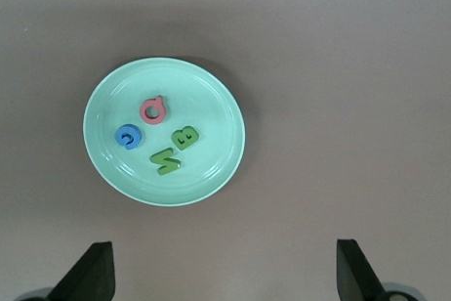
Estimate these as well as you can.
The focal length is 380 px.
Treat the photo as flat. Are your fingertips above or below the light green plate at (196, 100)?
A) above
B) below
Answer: B
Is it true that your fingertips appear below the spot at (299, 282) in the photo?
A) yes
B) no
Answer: B
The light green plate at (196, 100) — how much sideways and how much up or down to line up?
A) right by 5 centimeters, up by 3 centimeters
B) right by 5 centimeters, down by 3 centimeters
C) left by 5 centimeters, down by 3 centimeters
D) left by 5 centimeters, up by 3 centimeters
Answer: D
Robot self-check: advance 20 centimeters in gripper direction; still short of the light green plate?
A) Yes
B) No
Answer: A
